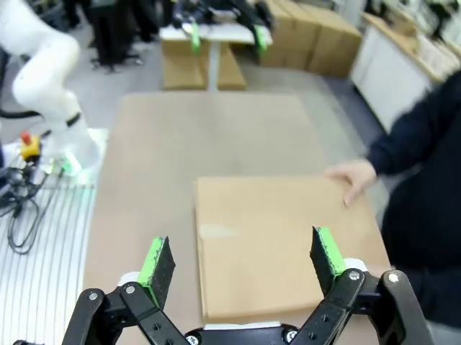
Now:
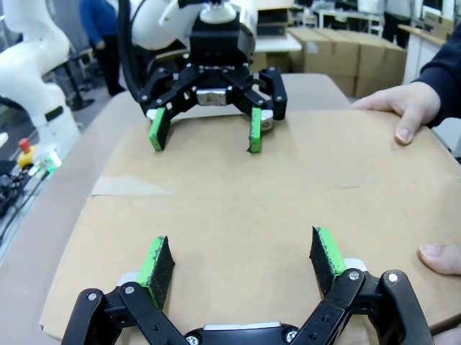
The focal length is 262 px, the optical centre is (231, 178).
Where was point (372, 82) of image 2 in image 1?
[325, 59]
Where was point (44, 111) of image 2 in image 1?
[65, 118]
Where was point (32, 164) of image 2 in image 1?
[38, 157]
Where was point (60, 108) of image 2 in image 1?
[78, 114]
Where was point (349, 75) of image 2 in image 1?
[305, 51]
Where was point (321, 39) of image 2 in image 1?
[283, 15]
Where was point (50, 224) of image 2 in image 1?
[120, 234]
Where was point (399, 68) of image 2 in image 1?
[353, 51]
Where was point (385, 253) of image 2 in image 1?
hidden
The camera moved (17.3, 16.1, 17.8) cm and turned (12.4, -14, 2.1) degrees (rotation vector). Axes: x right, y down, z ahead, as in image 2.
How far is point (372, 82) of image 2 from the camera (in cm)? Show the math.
In image 1: (325, 59)
Lens distortion: too large to triangulate
Depth ≈ 219.1 cm
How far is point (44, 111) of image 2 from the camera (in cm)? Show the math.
In image 1: (65, 118)
Lens distortion: too large to triangulate
Depth ≈ 51.4 cm
